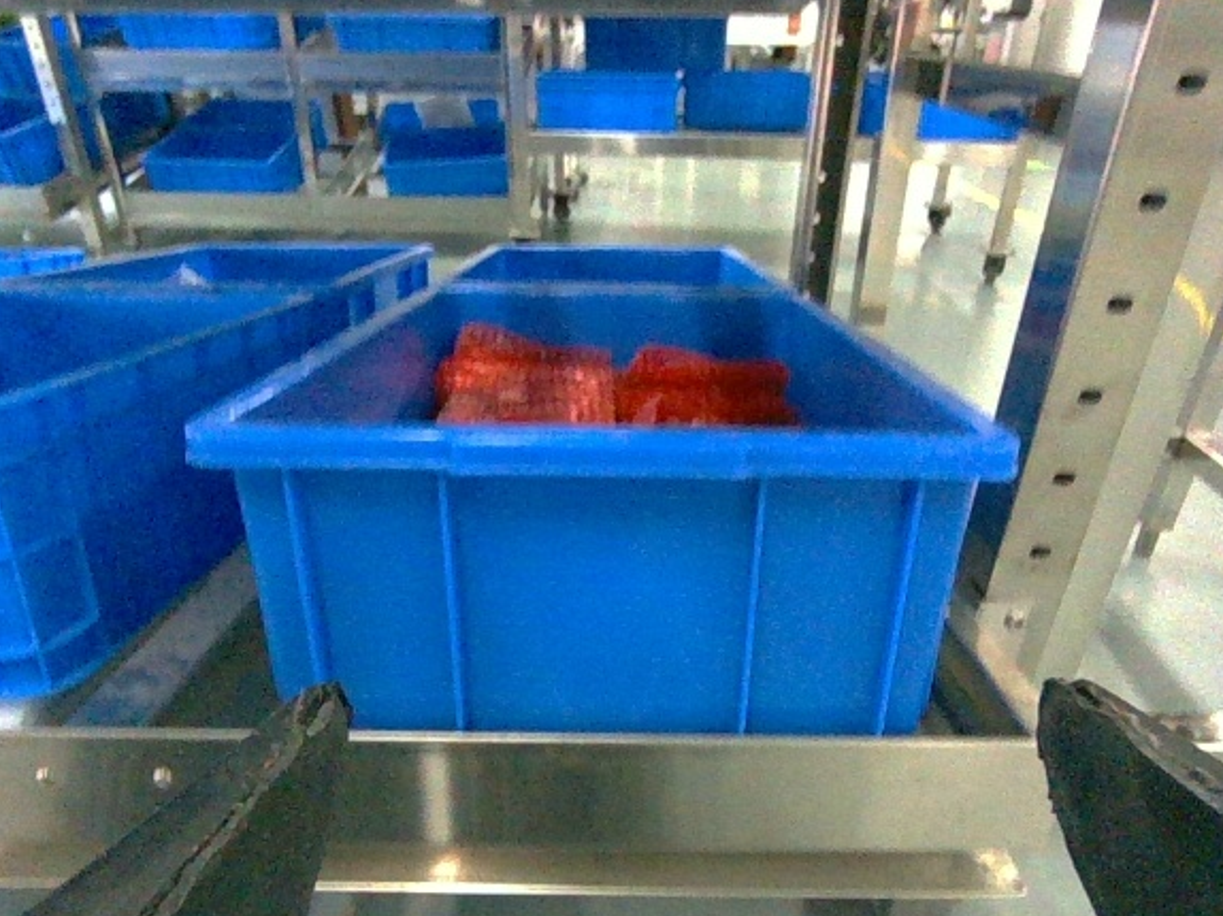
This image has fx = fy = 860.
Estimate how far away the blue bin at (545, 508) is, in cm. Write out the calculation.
Physical size ~ 31.7 cm
Opposite edges: (243, 505), (965, 513)
Size in the image = sqrt((965 - 243)**2 + (513 - 505)**2) = 722 px
Depth = focal length * physical size / size in the image = 860 * 31.7 / 722 = 37.8 cm
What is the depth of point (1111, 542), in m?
0.556
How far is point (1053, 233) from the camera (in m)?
0.439
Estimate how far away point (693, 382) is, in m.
0.712
